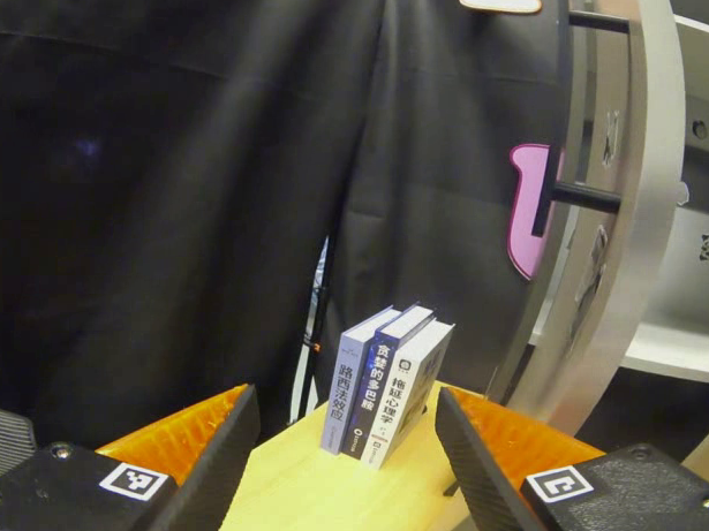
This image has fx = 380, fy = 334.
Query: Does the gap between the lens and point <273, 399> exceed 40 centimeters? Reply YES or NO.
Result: YES.
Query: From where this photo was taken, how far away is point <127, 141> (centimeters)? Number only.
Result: 35.7
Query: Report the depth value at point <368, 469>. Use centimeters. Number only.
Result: 50.0
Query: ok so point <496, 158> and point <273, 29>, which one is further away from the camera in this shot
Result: point <496, 158>
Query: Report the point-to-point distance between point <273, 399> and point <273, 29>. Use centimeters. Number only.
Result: 82.7
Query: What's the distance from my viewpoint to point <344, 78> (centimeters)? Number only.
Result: 63.0
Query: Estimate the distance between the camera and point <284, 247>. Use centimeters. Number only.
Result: 64.5
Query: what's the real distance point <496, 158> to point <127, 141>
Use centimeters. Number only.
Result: 63.3
